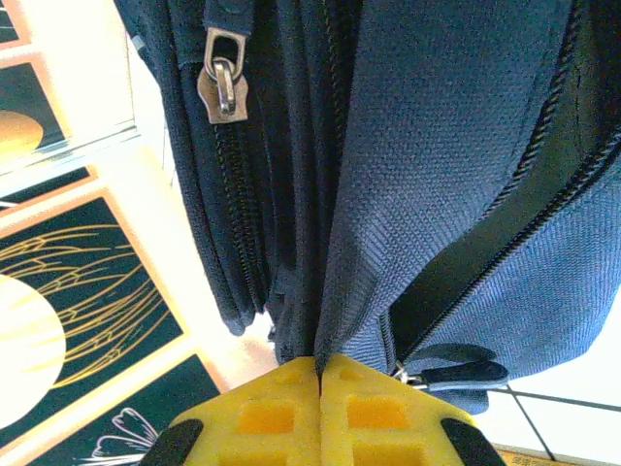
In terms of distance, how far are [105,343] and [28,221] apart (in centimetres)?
25.7

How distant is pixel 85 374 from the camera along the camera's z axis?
2.166 ft

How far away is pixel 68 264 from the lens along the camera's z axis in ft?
2.258

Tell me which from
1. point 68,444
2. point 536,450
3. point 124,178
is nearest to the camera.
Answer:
point 536,450

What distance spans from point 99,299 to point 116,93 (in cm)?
36.3

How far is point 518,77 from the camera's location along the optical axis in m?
0.070

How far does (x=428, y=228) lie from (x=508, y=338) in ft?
0.314

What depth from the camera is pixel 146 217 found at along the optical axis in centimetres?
75.1

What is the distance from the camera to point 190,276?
757mm

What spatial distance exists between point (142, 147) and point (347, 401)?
81.9 cm

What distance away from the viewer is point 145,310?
0.715 meters

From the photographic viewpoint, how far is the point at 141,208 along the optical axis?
2.467 ft

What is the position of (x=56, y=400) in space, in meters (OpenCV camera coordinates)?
(-0.426, 0.275, 0.638)

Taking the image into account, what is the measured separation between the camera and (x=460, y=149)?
0.072m

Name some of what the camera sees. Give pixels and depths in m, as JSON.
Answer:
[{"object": "large navy-blue fabric backpack", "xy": [437, 146], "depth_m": 0.071}]

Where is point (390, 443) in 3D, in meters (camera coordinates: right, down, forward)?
(0.012, 0.031, 0.058)

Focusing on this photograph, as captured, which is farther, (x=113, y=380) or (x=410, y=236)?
(x=113, y=380)

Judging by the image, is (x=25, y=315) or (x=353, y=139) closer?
(x=353, y=139)
